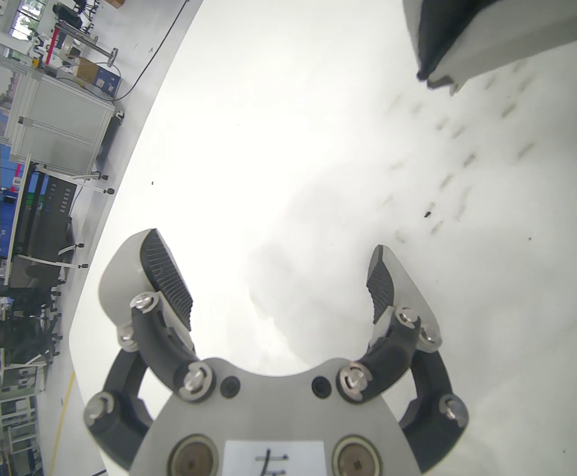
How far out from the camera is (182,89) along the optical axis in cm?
26.0

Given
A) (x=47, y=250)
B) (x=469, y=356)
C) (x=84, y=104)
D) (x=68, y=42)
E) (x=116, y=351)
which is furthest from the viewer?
(x=68, y=42)

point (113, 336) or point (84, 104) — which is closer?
point (113, 336)

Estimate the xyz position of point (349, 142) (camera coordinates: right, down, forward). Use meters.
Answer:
(0.045, -0.063, 0.139)

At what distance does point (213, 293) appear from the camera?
0.20 m

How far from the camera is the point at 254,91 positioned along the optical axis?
0.630 feet

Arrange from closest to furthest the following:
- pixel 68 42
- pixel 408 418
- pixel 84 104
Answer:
pixel 408 418, pixel 84 104, pixel 68 42

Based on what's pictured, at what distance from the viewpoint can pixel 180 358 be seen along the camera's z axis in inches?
2.53

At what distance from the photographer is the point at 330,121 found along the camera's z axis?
0.15 meters

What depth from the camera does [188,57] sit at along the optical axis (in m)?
0.26

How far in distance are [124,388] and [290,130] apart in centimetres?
17.6

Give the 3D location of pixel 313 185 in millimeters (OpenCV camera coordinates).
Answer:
(23, -37, 150)

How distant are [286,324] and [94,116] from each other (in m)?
3.29

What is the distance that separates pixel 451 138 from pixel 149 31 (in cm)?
348.6

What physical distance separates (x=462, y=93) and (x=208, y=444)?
181 millimetres

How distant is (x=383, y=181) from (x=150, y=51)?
317.7 cm

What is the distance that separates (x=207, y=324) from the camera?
0.20 meters

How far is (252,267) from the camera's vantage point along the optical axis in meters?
0.17

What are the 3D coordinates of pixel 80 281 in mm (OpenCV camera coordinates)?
(-2657, 563, 2712)

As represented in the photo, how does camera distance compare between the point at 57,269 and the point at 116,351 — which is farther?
the point at 57,269

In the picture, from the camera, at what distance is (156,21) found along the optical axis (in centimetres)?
216.9

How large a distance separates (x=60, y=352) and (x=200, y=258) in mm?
4551

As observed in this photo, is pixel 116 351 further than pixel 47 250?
No
